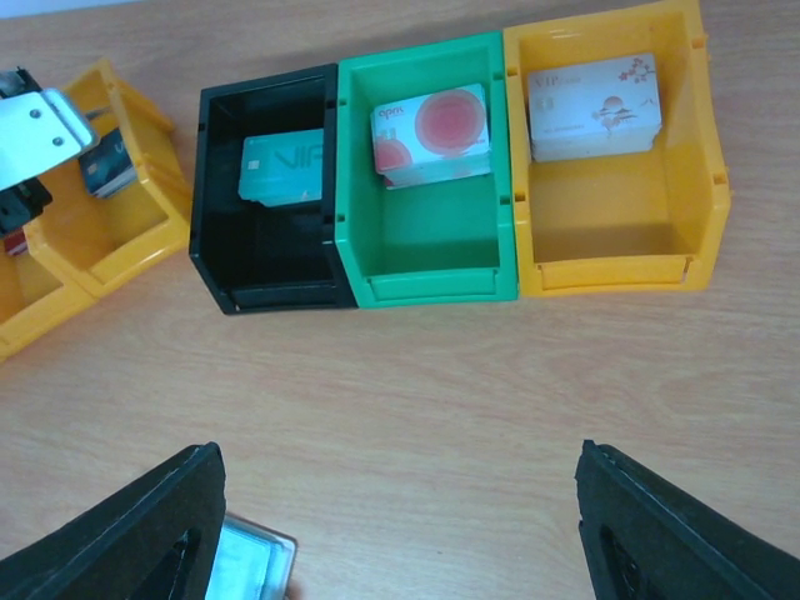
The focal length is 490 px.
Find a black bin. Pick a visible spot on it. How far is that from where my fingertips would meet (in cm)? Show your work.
Where the fingertips would meet: at (399, 470), depth ≈ 9.5 cm
Black bin: at (263, 259), depth ≈ 44.2 cm
Ahead = object depth - fingertip depth = 44.2 - 9.5 = 34.7 cm
Right of the fingertips ≈ -12.1 cm
Down from the fingertips ≈ -6.7 cm
Total distance = √(ahead² + right² + down²) = √(34.7² + (-12.1)² + (-6.7)²) = 37.4 cm
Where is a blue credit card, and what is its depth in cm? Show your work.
Position in the image: (281, 163)
Edge pixels: (281, 134), (281, 205)
Span in the image = 205 - 134 = 71 px
True span ≈ 6.1 cm
Depth = focal length · true span / span in the image = 490 · 6.1 / 71 = 42.1 cm
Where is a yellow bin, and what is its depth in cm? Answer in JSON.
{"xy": [634, 221], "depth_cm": 36.2}
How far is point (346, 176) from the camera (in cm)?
34.7
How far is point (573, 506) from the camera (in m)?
0.34
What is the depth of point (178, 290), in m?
0.47
